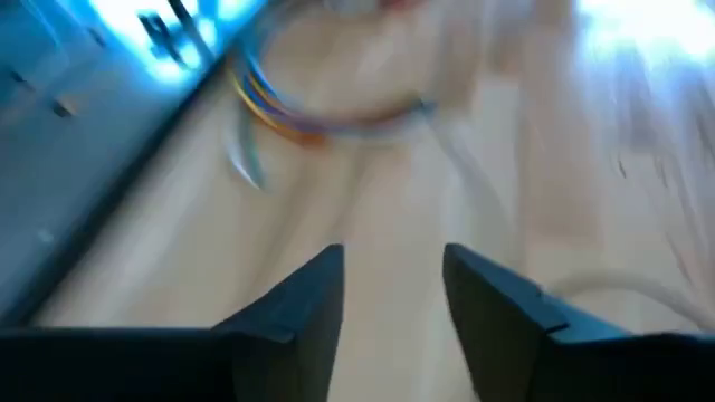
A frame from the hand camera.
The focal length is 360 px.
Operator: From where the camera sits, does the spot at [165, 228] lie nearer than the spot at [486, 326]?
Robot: No
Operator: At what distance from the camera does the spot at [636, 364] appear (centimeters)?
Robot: 4.0 centimetres
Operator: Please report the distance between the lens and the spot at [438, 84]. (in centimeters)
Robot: 32.4 centimetres
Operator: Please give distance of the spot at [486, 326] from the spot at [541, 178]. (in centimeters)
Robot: 19.6 centimetres
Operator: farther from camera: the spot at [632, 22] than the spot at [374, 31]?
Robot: No
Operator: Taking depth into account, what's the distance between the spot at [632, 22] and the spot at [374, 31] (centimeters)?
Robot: 24.3 centimetres
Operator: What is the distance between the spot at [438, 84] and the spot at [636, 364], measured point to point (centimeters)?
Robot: 31.3 centimetres
